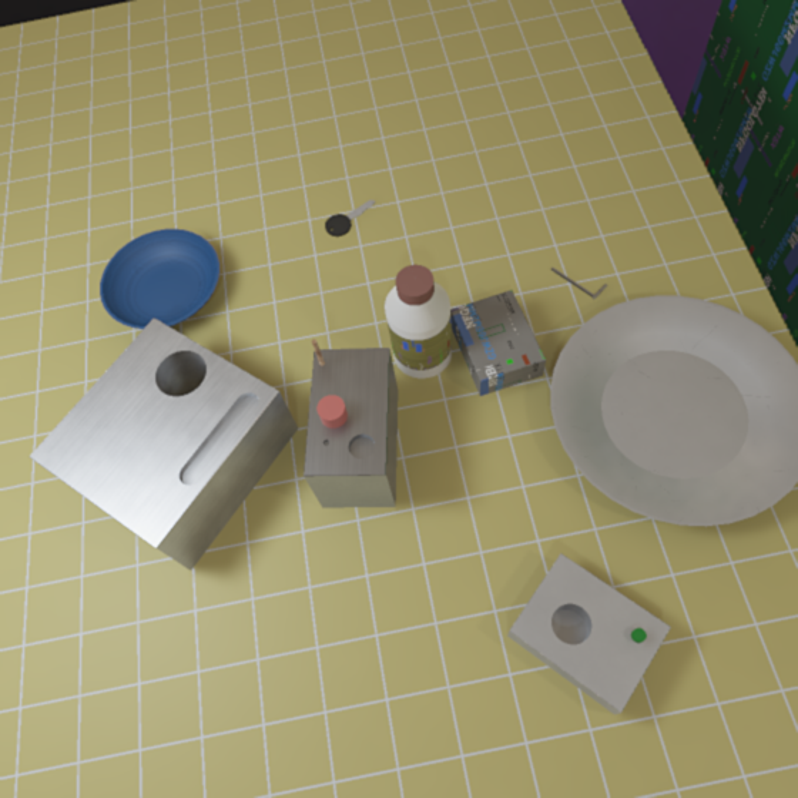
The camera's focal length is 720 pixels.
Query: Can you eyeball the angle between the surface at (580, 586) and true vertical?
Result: ~90°
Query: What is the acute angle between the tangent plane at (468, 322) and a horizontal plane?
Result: ~0°
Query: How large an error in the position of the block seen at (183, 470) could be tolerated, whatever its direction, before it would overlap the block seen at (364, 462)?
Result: ~1 inch
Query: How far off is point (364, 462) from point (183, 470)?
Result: ~6 inches
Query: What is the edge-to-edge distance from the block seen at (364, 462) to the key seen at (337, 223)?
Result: ~7 inches
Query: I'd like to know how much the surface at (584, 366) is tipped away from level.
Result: ~26°
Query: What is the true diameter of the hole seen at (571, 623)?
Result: ~1 inch
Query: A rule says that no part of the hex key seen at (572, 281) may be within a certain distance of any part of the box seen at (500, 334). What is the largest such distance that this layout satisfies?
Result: ~2 inches
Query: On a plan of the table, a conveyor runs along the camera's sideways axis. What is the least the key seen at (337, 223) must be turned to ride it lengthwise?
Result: ~53°
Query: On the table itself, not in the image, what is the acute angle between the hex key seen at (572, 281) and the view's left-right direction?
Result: ~44°
